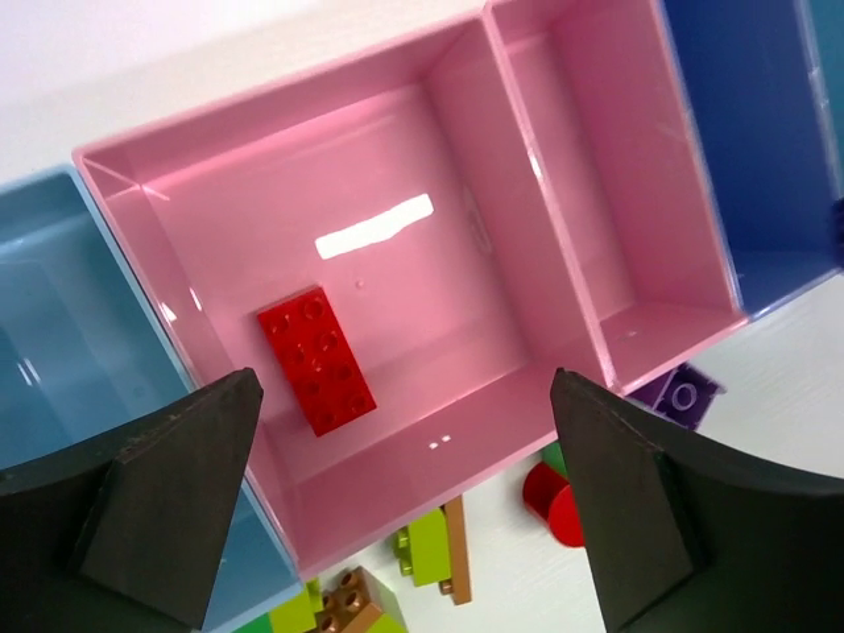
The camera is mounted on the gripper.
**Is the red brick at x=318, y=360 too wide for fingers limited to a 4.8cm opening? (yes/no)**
no

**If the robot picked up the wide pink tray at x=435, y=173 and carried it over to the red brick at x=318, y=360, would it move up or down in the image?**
down

